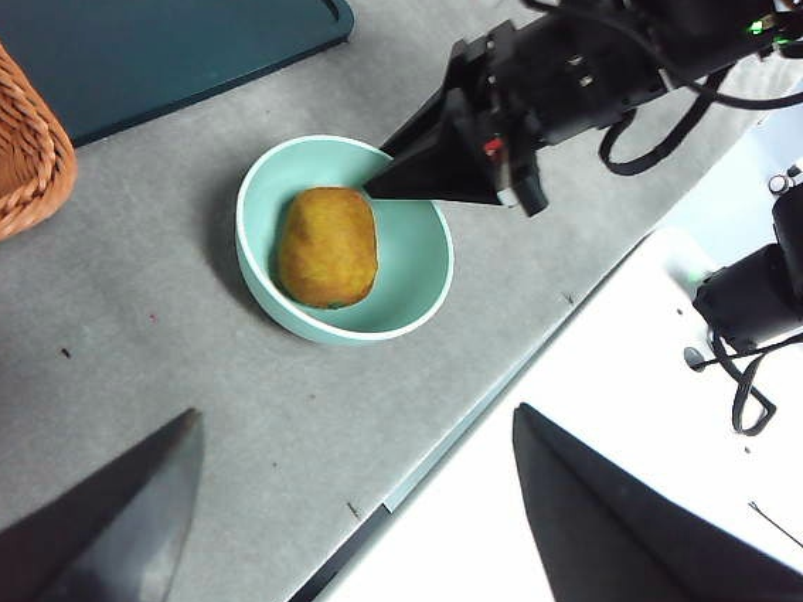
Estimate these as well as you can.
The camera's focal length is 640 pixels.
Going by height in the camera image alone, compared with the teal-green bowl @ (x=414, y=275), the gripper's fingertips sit lower.
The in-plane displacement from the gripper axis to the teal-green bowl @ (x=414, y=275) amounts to 3.0 cm right and 6.0 cm down.
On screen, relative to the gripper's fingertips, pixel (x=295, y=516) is lower.
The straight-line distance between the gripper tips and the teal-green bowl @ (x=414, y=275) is 24.7 cm.
